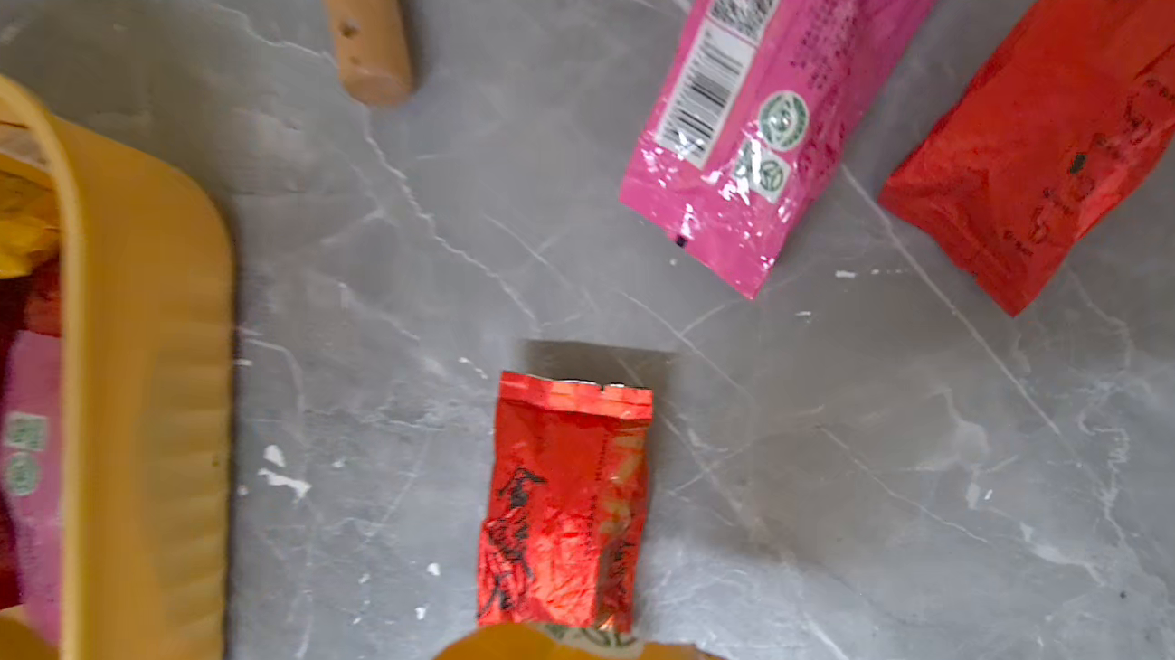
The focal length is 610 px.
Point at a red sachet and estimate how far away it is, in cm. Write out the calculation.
Position in the image: (1168, 22)
Edges: (1021, 20), (1159, 158)
Size in pixels = sqrt((1159 - 1021)**2 + (158 - 20)**2) = 195 px
Physical size ~ 4.9 cm
Depth = focal length * physical size / size in pixels = 610 * 4.9 / 195 = 15.3 cm
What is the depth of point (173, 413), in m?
0.216
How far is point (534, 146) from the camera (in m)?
0.224
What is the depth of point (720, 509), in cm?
21.6
